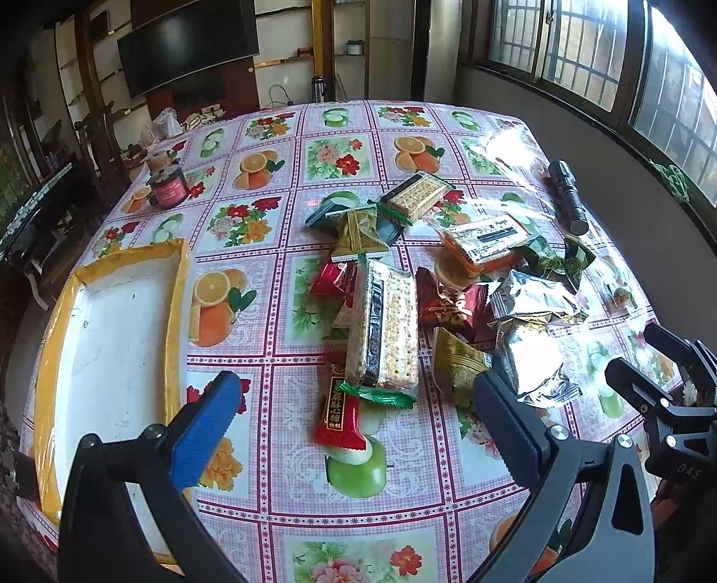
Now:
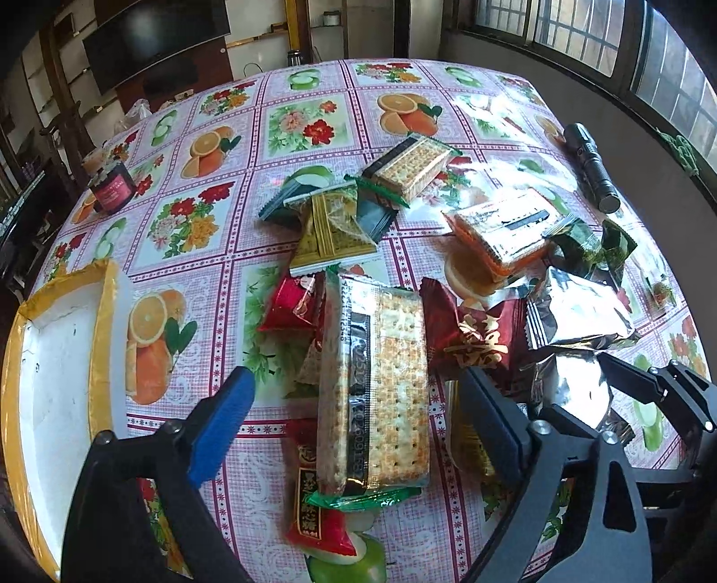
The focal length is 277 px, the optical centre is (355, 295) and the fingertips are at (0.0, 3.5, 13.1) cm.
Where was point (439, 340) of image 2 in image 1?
[426, 304]
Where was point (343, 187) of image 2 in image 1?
[367, 208]
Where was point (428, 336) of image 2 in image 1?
[419, 300]
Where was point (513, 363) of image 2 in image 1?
[477, 324]
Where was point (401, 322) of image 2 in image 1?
[402, 288]
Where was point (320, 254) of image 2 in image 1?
[352, 249]
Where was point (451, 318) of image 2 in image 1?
[434, 291]
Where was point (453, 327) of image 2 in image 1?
[435, 296]
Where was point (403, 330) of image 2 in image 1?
[403, 293]
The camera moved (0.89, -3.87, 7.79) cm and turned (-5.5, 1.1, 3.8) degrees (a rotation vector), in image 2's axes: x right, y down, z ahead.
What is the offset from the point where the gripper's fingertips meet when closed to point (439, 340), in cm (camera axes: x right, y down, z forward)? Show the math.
Match in image 1: (426, 304)
Lens distortion: small
With the camera's turn undone = (426, 304) rotated by (5.5, -1.1, -3.8) degrees = (420, 273)
Parallax in y = 273 - 340 = -67 px
Pixels from centre = 273 - 295 = -22 px
Depth = (focal length * move down - pixels from centre * move ahead) / parallax = (277 * (-3.87) - (-22) * 7.79) / (-67) = (-1071.99 - (-171.38)) / (-67) = -900.61 / (-67) = 13.4 cm
Right of the camera ~ 4.2 cm
Down from the camera ~ 2.3 cm
Offset = (right, down, depth) - fingertips = (4.2, 2.3, 13.4) - (0.0, 3.5, 13.1) = (4.2, -1.2, 0.3) cm
Would closing now pinch that exact spot? maybe
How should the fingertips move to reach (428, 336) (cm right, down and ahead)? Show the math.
Match in image 1: (419, 300)
Lens distortion: small
With the camera's turn undone = (419, 300) rotated by (5.5, -1.1, -3.8) degrees = (413, 269)
Parallax in y = 269 - 336 = -67 px
Pixels from centre = 269 - 295 = -26 px
Depth = (focal length * move down - pixels from centre * move ahead) / parallax = (277 * (-3.87) - (-26) * 7.79) / (-67) = (-1071.99 - (-202.54)) / (-67) = -869.45 / (-67) = 13.0 cm
Right of the camera = (x - centre x) * depth / focal length = (428 - 355) * 13.0 / 277 = 3.4 cm
Down from the camera = (y - centre y) * depth / focal length = (336 - 295) * 13.0 / 277 = 1.9 cm
Offset = (right, down, depth) - fingertips = (3.4, 1.9, 13.0) - (0.0, 3.5, 13.1) = (3.4, -1.6, -0.1) cm
Would closing now pinch that exact spot? maybe
